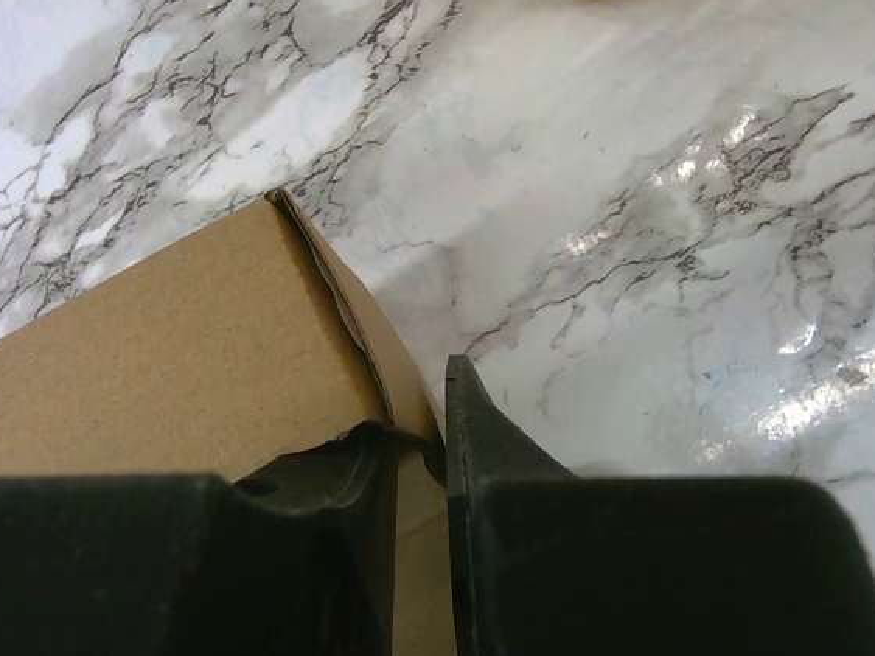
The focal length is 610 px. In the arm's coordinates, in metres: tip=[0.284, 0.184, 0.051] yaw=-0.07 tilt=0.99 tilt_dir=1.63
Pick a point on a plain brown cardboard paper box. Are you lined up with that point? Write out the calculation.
Plain brown cardboard paper box: at (212, 359)
Spot straight below the gripper: (428, 374)
Error right in the image ≈ -0.027 m
Error up in the image ≈ 0.003 m
Image right, in the arm's axes = (cos(yaw), sin(yaw)) = (cos(-0.07), sin(-0.07)) = (0.998, -0.070)
Image up, in the arm's axes = (-sin(yaw), cos(yaw)) = (0.070, 0.998)
Move = error right × image right + error up × image up = -0.027 × (0.998, -0.070) + 0.003 × (0.070, 0.998) = (-0.027, 0.005) m
Target = tip + move = (0.284, 0.184) + (-0.027, 0.005) = (0.257, 0.189) m
Length of the move = √((-0.027)² + 0.005²) = 0.027 m
Lined up (within 0.02 m)? 0.027 ≥ 0.02, so no
